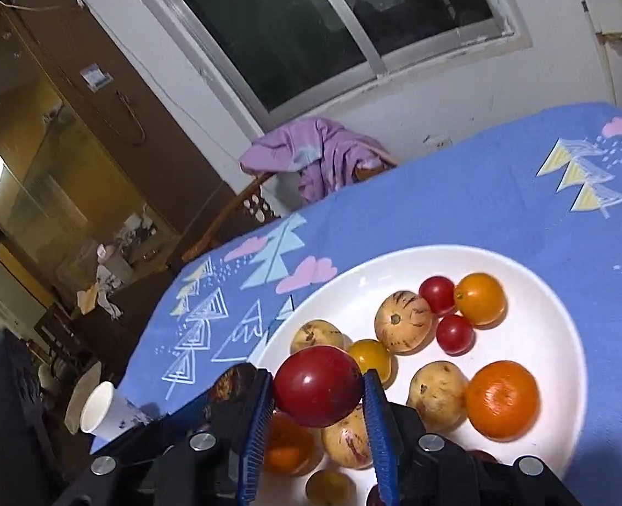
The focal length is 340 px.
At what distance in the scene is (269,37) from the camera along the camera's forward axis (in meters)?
1.19

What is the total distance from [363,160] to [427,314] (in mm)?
614

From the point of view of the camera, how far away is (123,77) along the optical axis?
3.550ft

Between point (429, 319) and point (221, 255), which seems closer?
point (429, 319)

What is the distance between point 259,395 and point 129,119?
4.314ft

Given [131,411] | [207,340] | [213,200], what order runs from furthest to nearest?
[213,200], [207,340], [131,411]

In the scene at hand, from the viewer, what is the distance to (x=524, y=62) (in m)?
0.89

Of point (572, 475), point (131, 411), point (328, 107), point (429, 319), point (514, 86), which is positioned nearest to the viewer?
point (572, 475)

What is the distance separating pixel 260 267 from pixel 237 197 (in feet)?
2.36

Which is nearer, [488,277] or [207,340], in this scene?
[488,277]

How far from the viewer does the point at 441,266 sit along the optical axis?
0.27 metres

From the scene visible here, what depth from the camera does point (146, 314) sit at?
49.94 inches

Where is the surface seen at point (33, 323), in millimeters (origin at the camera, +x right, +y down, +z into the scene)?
(-3637, 774, 3224)

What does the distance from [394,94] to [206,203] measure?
2.777ft

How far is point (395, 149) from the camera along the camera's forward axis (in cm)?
125.2

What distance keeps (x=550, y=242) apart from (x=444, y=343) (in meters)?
0.14

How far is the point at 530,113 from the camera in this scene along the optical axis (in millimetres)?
997

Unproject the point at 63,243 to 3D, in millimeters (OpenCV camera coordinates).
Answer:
(-1312, -94, 1448)

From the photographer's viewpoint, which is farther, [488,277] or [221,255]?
[221,255]

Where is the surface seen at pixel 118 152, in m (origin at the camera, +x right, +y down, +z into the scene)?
(-0.669, -0.370, 1.008)

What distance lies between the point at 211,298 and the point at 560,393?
481 mm

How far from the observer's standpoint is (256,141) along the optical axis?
1118mm

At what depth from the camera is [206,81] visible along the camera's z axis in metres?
1.20
